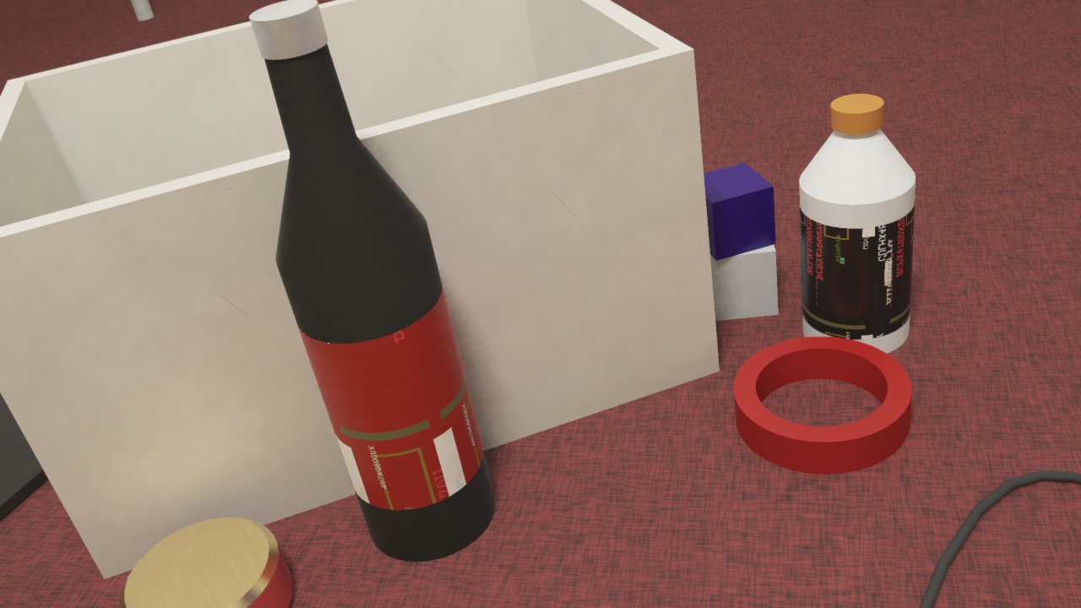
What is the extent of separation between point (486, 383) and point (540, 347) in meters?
0.039

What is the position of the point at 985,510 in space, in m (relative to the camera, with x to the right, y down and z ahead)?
(0.232, 0.108, 0.526)

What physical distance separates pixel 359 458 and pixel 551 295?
150mm

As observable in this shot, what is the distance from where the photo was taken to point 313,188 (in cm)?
46.0

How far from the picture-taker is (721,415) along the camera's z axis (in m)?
0.628

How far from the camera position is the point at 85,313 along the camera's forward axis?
514 mm

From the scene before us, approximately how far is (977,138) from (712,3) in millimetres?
538

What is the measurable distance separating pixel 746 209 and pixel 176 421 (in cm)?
38.0

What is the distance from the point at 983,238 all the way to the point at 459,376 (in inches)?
17.37

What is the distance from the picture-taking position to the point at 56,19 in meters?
1.904

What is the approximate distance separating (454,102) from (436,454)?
15.08 inches

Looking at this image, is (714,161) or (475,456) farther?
(714,161)

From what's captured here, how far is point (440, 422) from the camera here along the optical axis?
52.3cm

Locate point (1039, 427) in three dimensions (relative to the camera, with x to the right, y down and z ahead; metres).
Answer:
(0.285, 0.071, 0.575)

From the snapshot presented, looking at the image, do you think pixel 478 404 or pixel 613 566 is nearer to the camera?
pixel 613 566

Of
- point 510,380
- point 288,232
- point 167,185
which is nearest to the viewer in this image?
point 288,232

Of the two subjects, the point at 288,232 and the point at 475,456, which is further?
the point at 475,456

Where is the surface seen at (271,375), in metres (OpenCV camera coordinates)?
(-0.151, 0.040, 0.564)

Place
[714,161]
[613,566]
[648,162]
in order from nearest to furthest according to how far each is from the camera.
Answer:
[613,566] → [648,162] → [714,161]

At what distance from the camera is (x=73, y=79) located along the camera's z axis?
0.727 m

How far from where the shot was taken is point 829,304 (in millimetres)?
642

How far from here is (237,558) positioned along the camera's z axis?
53.8 cm

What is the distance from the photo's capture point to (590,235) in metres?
0.586
